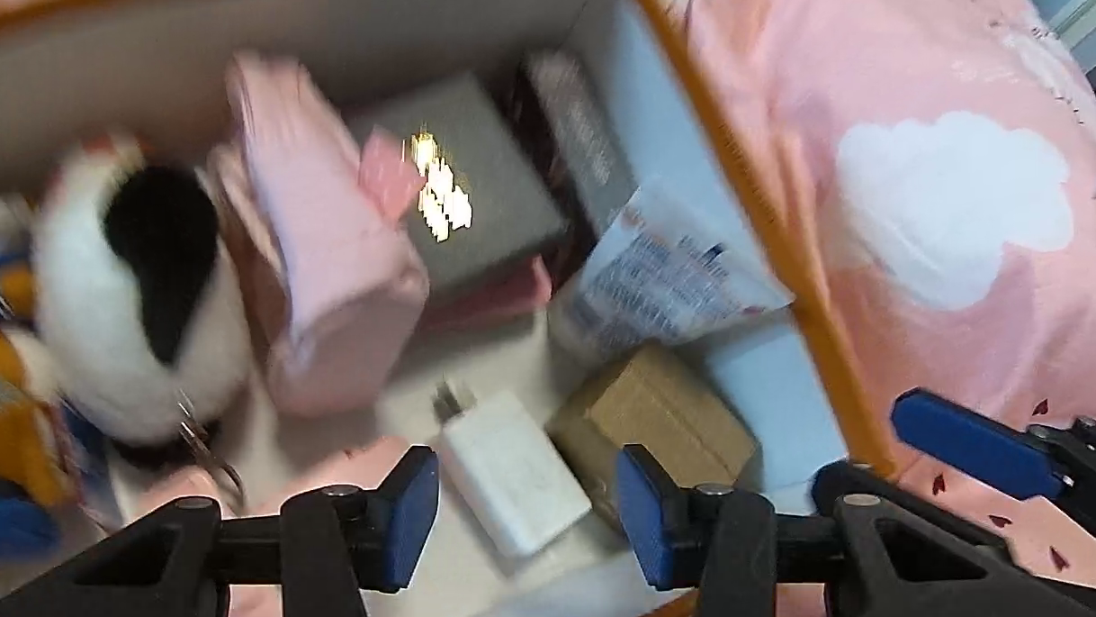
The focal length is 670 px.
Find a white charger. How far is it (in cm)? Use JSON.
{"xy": [516, 481], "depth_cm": 23.2}
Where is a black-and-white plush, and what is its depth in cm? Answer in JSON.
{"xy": [143, 278], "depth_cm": 16.1}
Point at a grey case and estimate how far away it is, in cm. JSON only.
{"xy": [494, 188], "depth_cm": 24.0}
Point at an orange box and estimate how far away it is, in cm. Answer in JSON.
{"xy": [767, 219], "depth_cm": 21.6}
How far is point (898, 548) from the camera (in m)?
0.080
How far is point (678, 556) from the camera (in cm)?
9.8
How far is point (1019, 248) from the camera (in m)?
0.272
